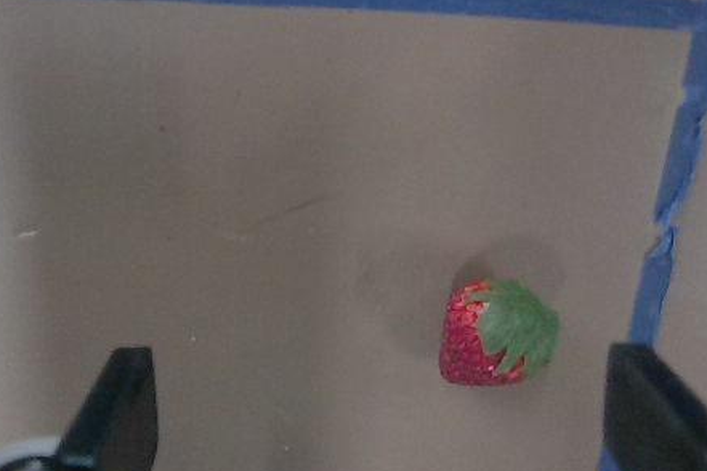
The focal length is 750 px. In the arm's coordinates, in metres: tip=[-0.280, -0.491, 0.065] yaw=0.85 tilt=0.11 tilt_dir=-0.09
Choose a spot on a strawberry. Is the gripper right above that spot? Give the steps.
Strawberry: pixel (497, 329)
Going straight down, the gripper lands at: (353, 249)
Offset right in the image ≈ 0.037 m
Offset up in the image ≈ -0.014 m
Image right, in the arm's axes = (cos(yaw), sin(yaw)) = (cos(0.85), sin(0.85)) = (0.660, 0.751)
Image up, in the arm's axes = (-sin(yaw), cos(yaw)) = (-0.751, 0.660)
Move = offset right · image right + offset up · image up = 0.037 · (0.660, 0.751) + (-0.014) · (-0.751, 0.660) = (0.035, 0.019) m
New position = tip + move = (-0.280, -0.491) + (0.035, 0.019) = (-0.245, -0.472) m
Distance to move = √(0.035² + 0.019²) = 0.040 m
Lined up (within 0.02 m)? 0.040 ≥ 0.02, so no
